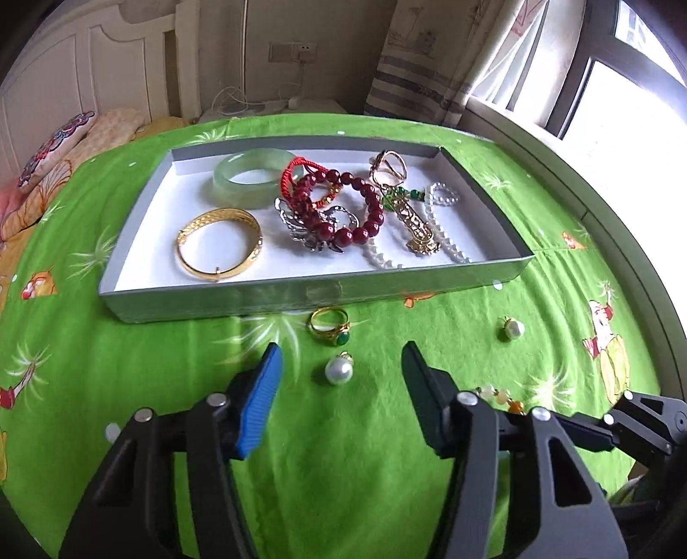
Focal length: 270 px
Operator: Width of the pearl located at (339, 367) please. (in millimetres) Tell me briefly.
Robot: Probably around 15 millimetres.
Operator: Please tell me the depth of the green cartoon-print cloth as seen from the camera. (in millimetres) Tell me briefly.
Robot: Roughly 98 millimetres from the viewpoint.
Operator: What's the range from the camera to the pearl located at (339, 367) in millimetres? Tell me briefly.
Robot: It's 122 millimetres away.
